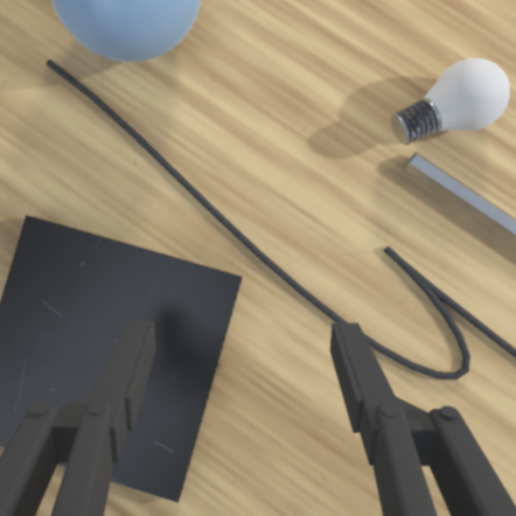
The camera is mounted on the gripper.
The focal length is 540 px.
Question: Measure the sideways offset of the tile from the jaws. No need to be exact. Tell me briefly.
Answer: 0.07 meters to the left, roughly.

Question: Measure the sideways offset of the ball from the jaws. No need to be exact. Tell me briefly.
Answer: 0.04 meters to the left, roughly.

Question: Measure the sideways offset of the bulb from the jaws. No need to be exact. Tell me briefly.
Answer: 0.08 meters to the right, roughly.

Question: Measure the sideways offset of the driver bit from the jaws. No need to be exact. Tell me briefly.
Answer: 0.10 meters to the right, roughly.

